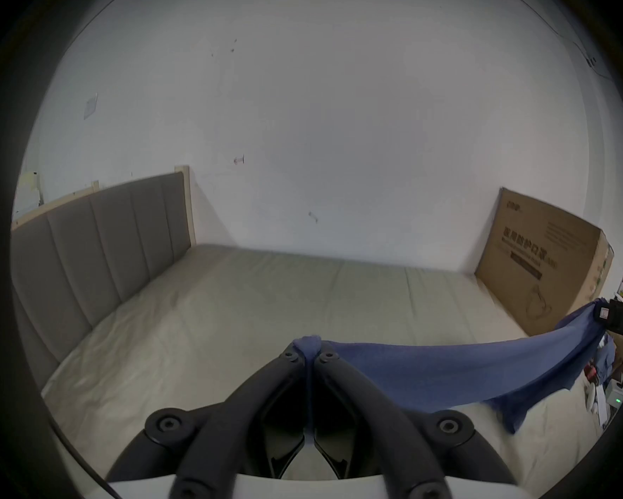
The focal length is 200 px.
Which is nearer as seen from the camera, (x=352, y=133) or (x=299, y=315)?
(x=299, y=315)

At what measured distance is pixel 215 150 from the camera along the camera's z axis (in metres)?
0.74

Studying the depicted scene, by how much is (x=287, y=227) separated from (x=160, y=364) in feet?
2.27

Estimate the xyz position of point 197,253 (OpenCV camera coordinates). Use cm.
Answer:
(-51.1, 1.5, 80.5)

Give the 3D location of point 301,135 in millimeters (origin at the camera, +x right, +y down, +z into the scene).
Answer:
(-37, -447, 705)

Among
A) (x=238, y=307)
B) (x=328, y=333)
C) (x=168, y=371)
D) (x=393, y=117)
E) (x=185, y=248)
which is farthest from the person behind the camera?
(x=185, y=248)

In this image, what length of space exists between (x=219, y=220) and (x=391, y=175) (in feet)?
2.58

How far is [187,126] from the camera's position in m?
0.70

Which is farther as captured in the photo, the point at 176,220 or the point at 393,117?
the point at 176,220

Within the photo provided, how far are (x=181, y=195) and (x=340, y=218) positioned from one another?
714 millimetres

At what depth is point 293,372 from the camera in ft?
0.25

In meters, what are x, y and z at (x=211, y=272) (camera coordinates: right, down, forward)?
(-0.366, 0.083, 0.671)

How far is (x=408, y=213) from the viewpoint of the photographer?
31.16 inches

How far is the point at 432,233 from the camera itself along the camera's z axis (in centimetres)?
81.5

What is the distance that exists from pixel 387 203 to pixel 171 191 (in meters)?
0.90

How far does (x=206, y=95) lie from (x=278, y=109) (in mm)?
365

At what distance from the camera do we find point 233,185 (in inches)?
31.64

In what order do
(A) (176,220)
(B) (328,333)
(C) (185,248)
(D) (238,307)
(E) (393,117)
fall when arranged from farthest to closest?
(C) (185,248) → (A) (176,220) → (E) (393,117) → (D) (238,307) → (B) (328,333)

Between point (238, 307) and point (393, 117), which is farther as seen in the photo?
point (393, 117)

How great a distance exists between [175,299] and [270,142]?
669mm

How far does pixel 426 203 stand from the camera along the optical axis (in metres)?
0.77

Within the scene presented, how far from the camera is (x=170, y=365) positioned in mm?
308

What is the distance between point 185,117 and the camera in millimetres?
676
